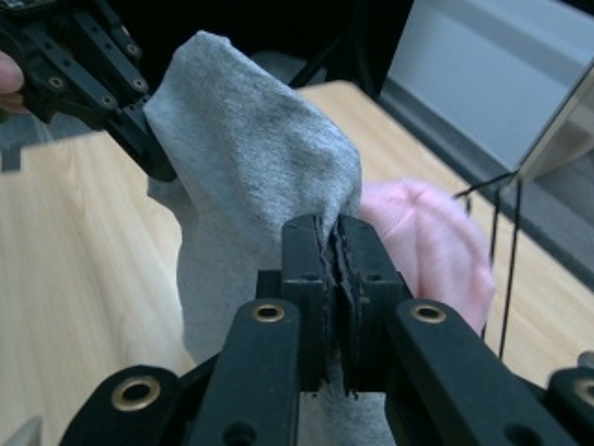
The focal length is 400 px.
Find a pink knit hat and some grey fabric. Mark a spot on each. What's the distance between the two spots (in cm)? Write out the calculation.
Pink knit hat: pixel (435, 240), depth ≈ 23.1 cm
Grey fabric: pixel (266, 160), depth ≈ 13.8 cm
Gap across the image ≈ 9.6 cm
Depth gap = 23.1 − 13.8 = 9.3 cm
Distance = √(gap across the image² + depth gap²) = √(9.6² + 9.3²) = 13.4 cm
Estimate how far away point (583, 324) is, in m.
0.433
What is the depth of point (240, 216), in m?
0.142
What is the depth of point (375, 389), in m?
0.079
